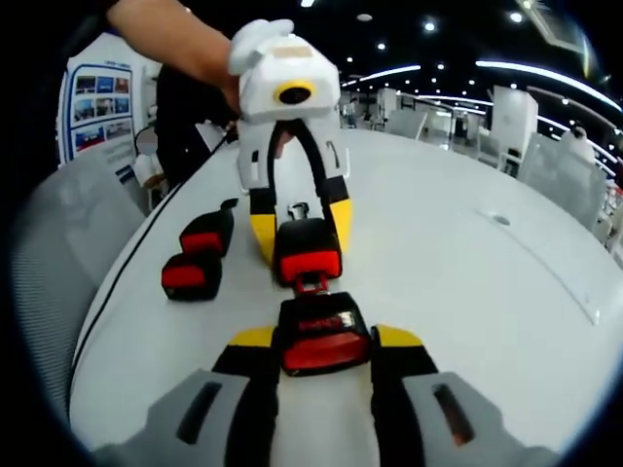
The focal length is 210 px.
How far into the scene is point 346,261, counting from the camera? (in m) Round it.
approx. 0.18 meters
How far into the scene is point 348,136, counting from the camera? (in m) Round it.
approx. 0.97 meters
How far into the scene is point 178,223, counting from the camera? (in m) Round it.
approx. 0.26 meters
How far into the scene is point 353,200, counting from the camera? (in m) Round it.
approx. 0.29 meters
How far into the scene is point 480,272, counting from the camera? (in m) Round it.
approx. 0.16 meters
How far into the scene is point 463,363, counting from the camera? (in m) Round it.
approx. 0.09 meters
